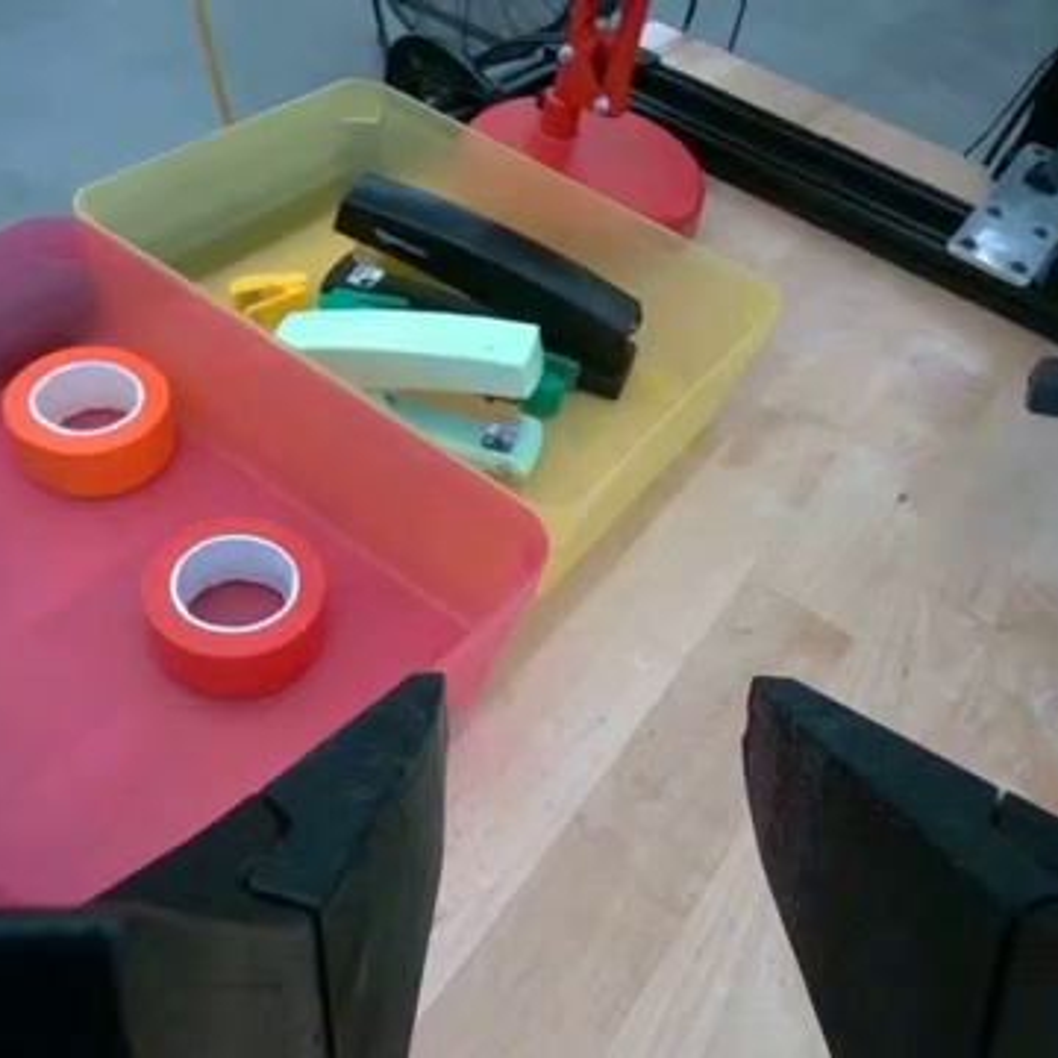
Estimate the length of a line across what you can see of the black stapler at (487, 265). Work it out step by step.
Physical size ≈ 15.0 cm
Edge pixels: (359, 183), (634, 359)
Size in pixels = √((634 - 359)² + (359 - 183)²) = 326 px
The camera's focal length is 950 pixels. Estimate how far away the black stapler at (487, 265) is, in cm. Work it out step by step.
Distance from the camera = focal length × physical size / size in pixels = 950 × 15.0 / 326 = 43.7 cm
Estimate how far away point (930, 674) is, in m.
0.377
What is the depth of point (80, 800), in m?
0.299
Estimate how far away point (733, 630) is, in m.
0.378
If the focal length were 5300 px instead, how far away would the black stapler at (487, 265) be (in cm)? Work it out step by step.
Distance from the camera = focal length × physical size / size in pixels = 5300 × 15.0 / 326 = 243.9 cm
